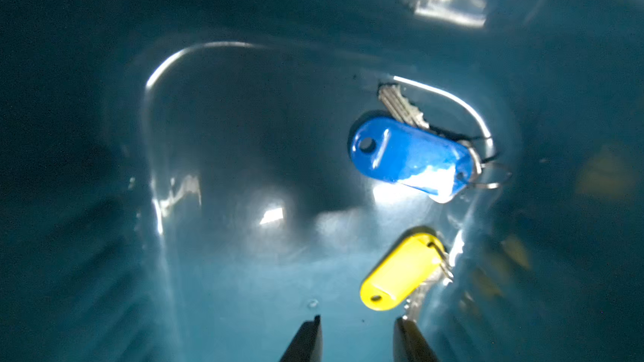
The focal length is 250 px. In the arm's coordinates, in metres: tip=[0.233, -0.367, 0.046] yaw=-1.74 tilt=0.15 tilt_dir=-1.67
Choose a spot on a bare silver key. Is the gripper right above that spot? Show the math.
Bare silver key: at (397, 104)
Going straight down, the gripper lands at: (342, 275)
Offset right in the picture ≈ 0.020 m
Offset up in the picture ≈ 0.075 m
Picture right, in the arm's axes = (cos(yaw), sin(yaw)) = (cos(-1.74), sin(-1.74)) = (-0.168, -0.986)
Picture up, in the arm's axes = (-sin(yaw), cos(yaw)) = (0.986, -0.168)
Move = offset right * picture right + offset up * picture up = 0.020 * (-0.168, -0.986) + 0.075 * (0.986, -0.168) = (0.071, -0.032) m
Target = tip + move = (0.233, -0.367) + (0.071, -0.032) = (0.304, -0.399) m
Distance to move = sqrt(0.071^2 + (-0.032)^2) = 0.078 m
Lined up (within 0.02 m)? 0.078 >= 0.02, so no
